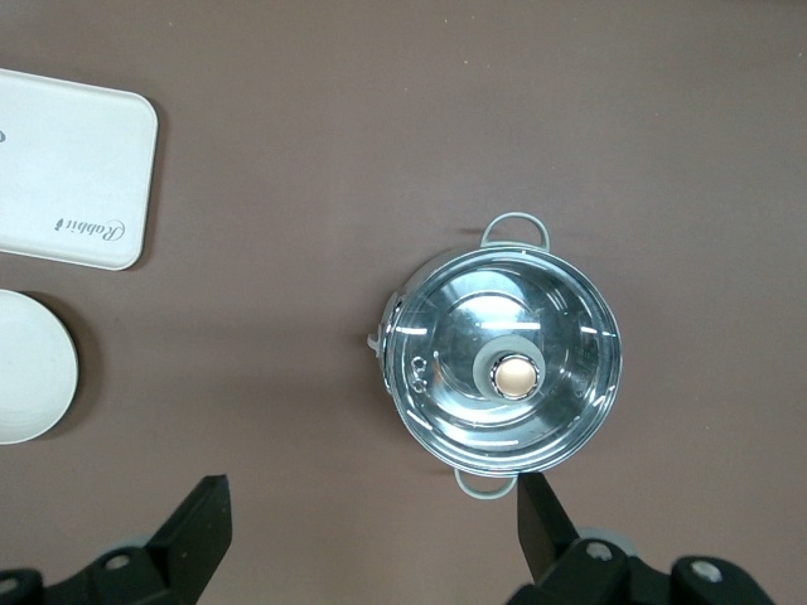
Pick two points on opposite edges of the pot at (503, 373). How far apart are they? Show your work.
True size ≈ 24.3 cm
Opposite edges: (404, 421), (599, 294)
Size in pixels = √((599 - 404)² + (421 - 294)²) = 233 px
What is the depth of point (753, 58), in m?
0.600
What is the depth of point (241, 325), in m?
0.629
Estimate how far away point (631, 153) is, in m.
0.610
